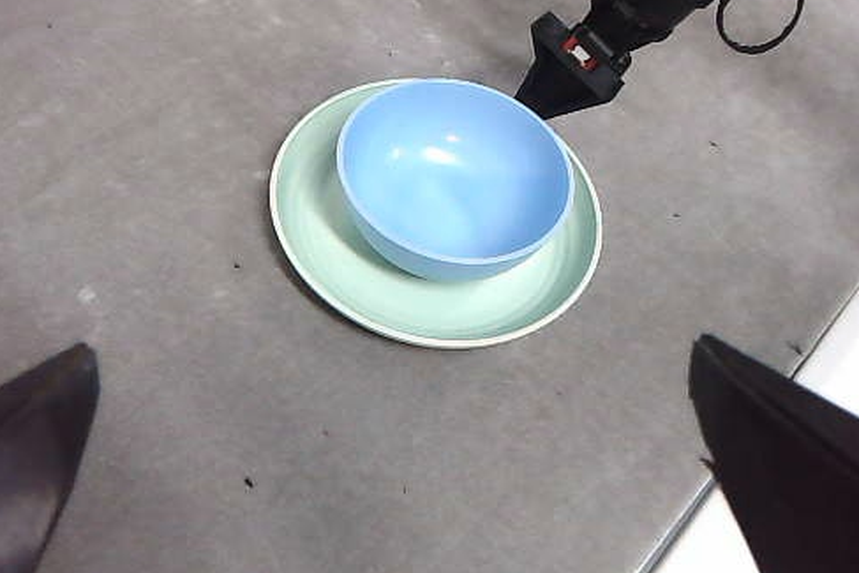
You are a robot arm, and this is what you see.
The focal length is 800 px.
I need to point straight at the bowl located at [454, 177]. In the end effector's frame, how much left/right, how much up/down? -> Right 0.035 m, down 0.112 m
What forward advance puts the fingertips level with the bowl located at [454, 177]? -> About 0.371 m
